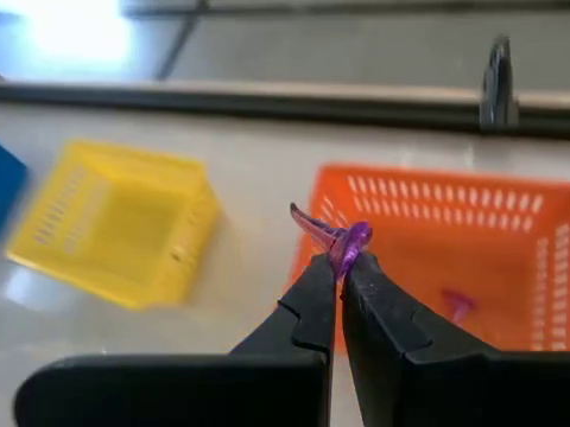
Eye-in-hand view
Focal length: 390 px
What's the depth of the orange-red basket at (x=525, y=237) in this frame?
241 millimetres

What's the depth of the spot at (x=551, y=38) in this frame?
1235 millimetres

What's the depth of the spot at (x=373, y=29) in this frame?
1510 millimetres

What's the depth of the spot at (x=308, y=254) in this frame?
244 millimetres

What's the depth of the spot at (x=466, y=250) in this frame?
256 millimetres

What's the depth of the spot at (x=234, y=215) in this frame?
334 millimetres

